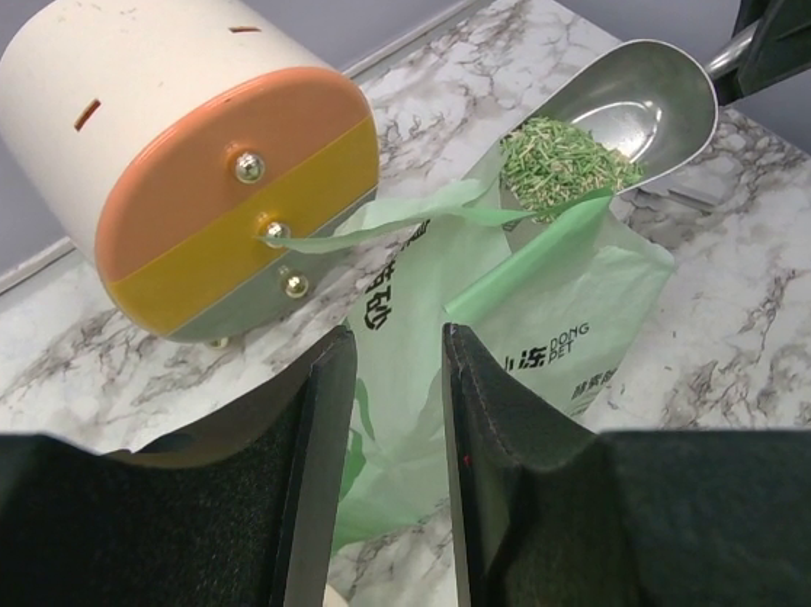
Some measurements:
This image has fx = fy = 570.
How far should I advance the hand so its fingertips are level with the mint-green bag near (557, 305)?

82 millimetres

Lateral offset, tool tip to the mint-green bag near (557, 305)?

right by 73 millimetres

